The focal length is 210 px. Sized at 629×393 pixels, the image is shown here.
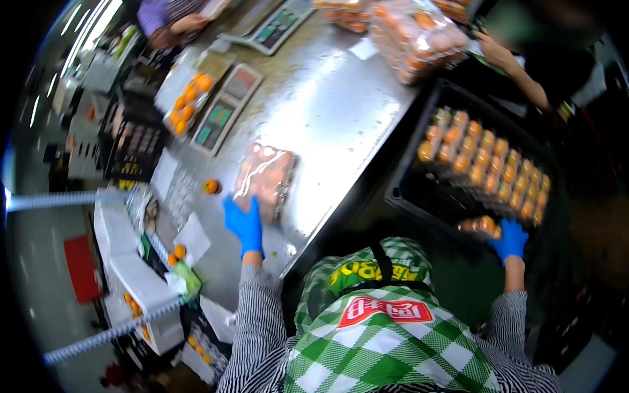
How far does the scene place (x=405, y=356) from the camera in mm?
116

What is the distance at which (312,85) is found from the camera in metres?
0.596

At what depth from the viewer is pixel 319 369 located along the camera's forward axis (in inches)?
6.14

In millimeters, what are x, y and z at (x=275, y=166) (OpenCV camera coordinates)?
(-105, -81, 570)

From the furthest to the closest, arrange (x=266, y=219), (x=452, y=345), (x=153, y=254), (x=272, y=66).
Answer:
(x=153, y=254)
(x=272, y=66)
(x=266, y=219)
(x=452, y=345)

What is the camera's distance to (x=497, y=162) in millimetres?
393

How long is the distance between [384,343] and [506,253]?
42.4 centimetres

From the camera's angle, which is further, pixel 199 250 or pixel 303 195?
pixel 199 250

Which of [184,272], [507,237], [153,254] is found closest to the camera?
[507,237]

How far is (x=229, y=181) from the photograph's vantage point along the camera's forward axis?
688 mm

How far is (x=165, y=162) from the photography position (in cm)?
81.4

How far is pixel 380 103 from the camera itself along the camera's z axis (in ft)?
1.762

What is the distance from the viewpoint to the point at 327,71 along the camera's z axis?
583mm

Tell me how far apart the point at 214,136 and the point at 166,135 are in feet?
1.235

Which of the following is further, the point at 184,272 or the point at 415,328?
the point at 184,272

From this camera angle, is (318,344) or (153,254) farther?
(153,254)

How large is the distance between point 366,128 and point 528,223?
539mm

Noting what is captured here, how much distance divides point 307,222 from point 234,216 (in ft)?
0.661

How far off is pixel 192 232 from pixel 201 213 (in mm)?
101

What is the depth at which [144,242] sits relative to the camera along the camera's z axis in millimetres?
832

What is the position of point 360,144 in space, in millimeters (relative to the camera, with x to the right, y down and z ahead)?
(120, -137, 543)

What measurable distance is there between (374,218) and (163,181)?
4.974 feet

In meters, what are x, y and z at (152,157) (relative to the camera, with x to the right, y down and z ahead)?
(-0.777, -0.190, 0.796)
